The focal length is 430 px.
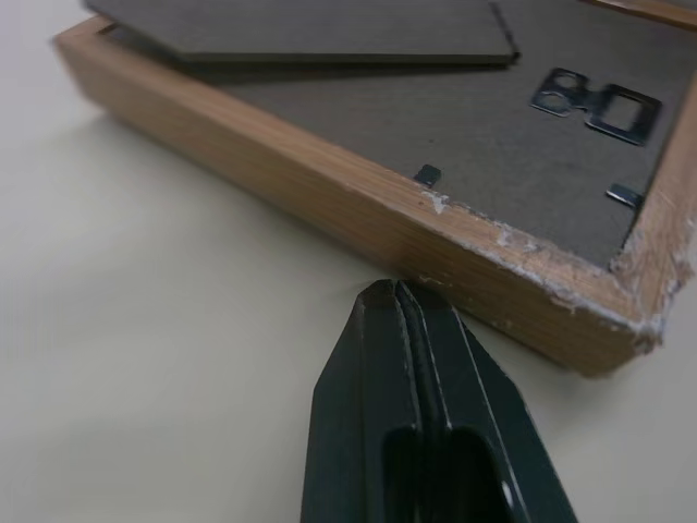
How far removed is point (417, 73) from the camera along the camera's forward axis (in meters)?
0.122

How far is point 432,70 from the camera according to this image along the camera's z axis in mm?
123

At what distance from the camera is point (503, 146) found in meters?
0.105

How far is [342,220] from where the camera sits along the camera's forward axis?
0.097 meters

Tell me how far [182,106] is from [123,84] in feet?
0.078

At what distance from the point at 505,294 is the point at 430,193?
25 mm

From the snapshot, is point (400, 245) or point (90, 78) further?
point (90, 78)

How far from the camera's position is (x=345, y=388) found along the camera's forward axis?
0.210ft

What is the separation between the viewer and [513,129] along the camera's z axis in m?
0.108

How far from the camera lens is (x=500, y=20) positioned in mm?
136

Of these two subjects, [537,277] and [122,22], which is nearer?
[537,277]

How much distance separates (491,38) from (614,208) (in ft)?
0.221

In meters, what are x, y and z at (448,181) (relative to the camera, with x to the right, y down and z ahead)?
(0.023, -0.019, 0.098)

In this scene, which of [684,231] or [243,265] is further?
[243,265]

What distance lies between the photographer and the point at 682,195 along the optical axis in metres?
0.087

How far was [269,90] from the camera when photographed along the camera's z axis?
0.371ft

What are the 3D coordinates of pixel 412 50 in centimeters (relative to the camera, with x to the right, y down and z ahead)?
(1.8, -5.9, 11.9)

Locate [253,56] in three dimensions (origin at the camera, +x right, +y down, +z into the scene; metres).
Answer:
(-0.024, -0.052, 0.108)

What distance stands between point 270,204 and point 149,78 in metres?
0.044

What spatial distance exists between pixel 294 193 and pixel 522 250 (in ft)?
0.171

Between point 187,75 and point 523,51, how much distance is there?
0.317 feet
